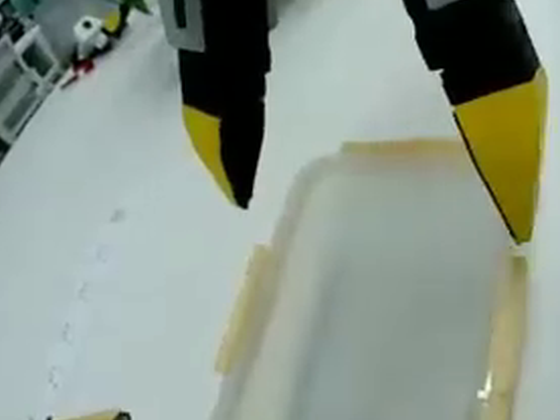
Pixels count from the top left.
> Give me the depth of the yellow latch at pixel (508, 338). Answer in m.
0.177 m
> Distance from camera: which is greater, the point at (451, 293) or the point at (360, 255)?
the point at (360, 255)
> What's the depth of the point at (187, 364) in this frame, in m?
0.267 m
> Can you see whether the point at (94, 221) or the point at (399, 360) is farther from the camera?
the point at (94, 221)
> how far away is the yellow latch at pixel (508, 338) from the point at (451, 293)
Answer in m.
0.042 m
